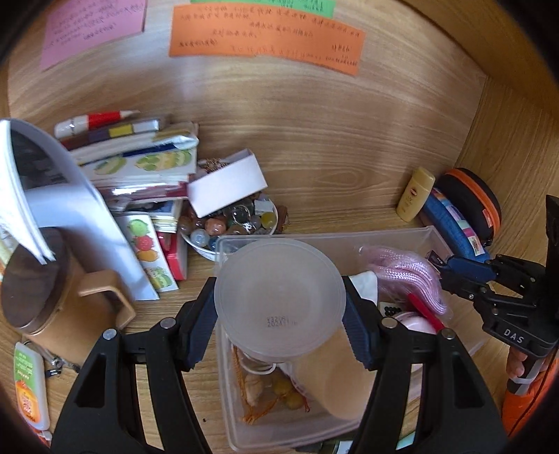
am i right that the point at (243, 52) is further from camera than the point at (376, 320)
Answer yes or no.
yes
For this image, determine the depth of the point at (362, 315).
81 millimeters
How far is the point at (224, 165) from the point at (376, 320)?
175 millimeters
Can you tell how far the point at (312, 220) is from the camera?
324 millimeters
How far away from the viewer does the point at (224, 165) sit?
190 millimeters
